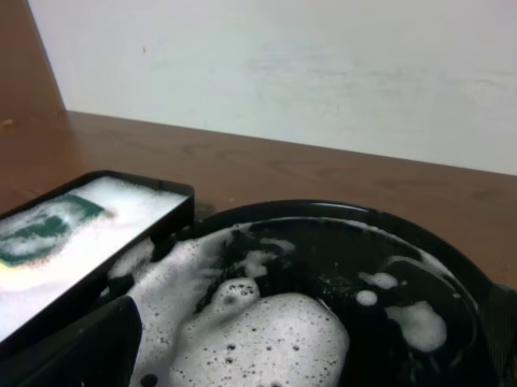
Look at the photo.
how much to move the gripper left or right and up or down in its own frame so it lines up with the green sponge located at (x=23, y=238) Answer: Left 29 centimetres, then down 12 centimetres.
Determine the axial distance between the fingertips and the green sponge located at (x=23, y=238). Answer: About 23 centimetres.
